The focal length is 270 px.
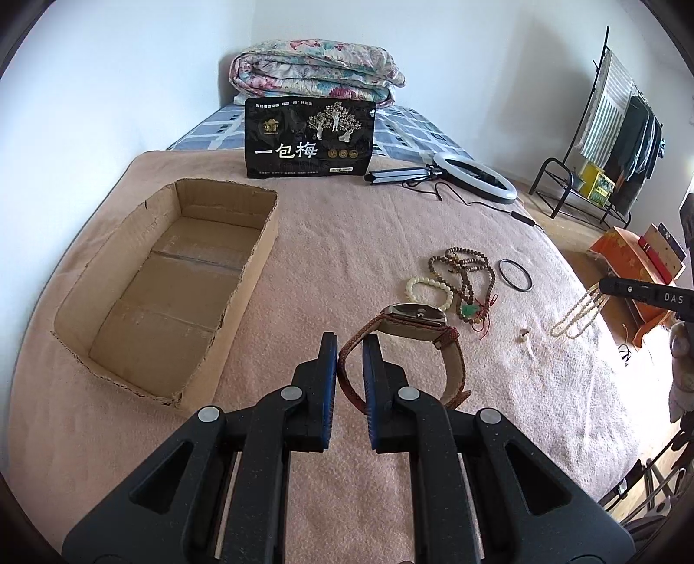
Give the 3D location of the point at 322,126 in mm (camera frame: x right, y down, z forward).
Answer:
(-45, -261, 421)

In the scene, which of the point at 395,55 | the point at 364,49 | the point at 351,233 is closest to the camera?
the point at 351,233

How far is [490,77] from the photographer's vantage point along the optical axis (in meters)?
1.244

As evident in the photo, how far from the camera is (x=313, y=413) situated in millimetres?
73

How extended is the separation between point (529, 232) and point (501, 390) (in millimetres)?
420

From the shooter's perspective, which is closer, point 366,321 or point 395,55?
point 366,321

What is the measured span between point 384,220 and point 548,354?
0.319 meters

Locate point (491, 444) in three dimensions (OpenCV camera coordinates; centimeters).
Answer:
(3.8, 4.6, 5.3)

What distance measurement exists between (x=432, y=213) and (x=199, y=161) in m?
0.474

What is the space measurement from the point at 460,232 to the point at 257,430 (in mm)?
444

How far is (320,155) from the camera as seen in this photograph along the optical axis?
45.5 centimetres

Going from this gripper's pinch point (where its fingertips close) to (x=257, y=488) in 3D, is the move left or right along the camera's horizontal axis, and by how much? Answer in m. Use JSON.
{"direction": "left", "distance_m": 0.020}

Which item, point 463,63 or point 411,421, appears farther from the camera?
point 463,63

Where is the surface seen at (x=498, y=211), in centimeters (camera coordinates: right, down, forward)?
(34.5, -14.1, 53.3)

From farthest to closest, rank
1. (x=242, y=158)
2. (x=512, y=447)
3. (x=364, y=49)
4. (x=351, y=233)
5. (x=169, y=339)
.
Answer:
(x=364, y=49) → (x=242, y=158) → (x=351, y=233) → (x=169, y=339) → (x=512, y=447)

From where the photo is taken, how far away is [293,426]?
6.8 centimetres

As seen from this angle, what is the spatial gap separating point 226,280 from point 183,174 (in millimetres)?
318

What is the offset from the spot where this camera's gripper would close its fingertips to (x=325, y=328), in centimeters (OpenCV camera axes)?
(-2.2, 1.9, 12.9)

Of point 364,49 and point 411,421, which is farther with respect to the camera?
point 364,49

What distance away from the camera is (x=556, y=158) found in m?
1.639

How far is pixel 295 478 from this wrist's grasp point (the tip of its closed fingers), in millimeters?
133

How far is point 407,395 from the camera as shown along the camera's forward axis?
3.03 inches

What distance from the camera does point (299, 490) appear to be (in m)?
0.152

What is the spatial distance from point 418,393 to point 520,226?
584 millimetres

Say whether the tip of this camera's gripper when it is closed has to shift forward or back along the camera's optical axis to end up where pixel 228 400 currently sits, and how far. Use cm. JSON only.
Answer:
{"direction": "forward", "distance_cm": 6.2}

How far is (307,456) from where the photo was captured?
174 mm

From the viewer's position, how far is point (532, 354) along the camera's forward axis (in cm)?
27.5
